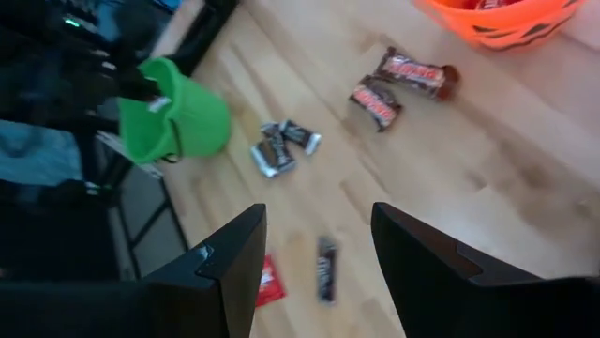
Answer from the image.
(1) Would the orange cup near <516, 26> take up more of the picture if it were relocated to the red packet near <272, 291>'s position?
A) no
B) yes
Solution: A
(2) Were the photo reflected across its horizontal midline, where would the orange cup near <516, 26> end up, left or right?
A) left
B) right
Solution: B
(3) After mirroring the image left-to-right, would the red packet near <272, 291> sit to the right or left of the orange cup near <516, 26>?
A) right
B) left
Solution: A
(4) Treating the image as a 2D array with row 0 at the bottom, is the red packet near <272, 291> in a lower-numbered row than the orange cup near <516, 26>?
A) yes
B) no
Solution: A
